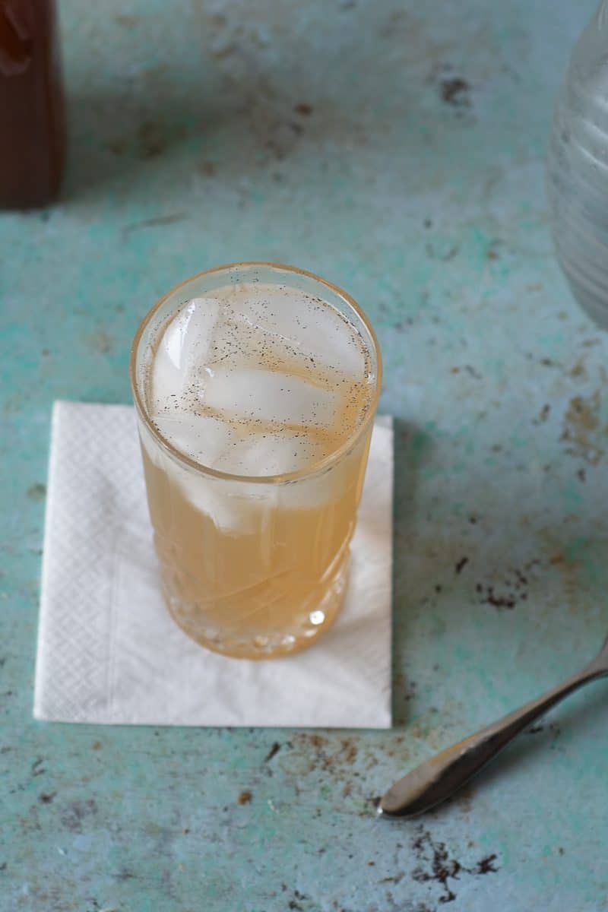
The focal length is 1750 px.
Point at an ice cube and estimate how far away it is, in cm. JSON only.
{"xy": [302, 325], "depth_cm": 56.2}
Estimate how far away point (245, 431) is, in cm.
54.1
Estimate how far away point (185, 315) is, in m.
0.559
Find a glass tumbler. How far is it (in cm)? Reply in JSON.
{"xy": [254, 523], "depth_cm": 55.0}
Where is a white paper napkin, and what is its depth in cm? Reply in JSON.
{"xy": [137, 629], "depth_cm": 61.8}
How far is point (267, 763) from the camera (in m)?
0.601
